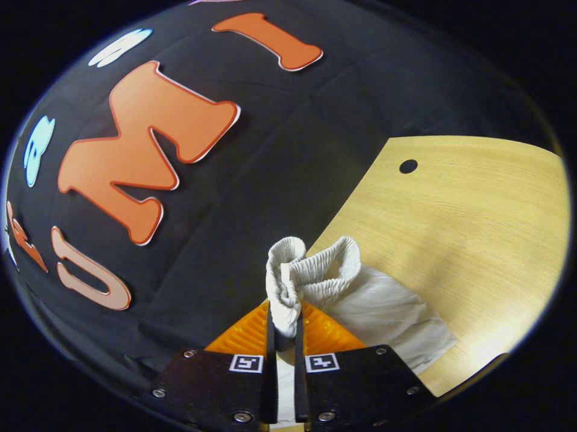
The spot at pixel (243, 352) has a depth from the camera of 6 cm.
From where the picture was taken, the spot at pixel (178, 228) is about 37 cm away.
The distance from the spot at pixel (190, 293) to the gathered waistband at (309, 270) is 46 cm.
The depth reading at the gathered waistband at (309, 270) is 14 cm.
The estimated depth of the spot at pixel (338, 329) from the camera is 8 cm.
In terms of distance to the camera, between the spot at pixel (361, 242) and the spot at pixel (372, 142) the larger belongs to the spot at pixel (372, 142).
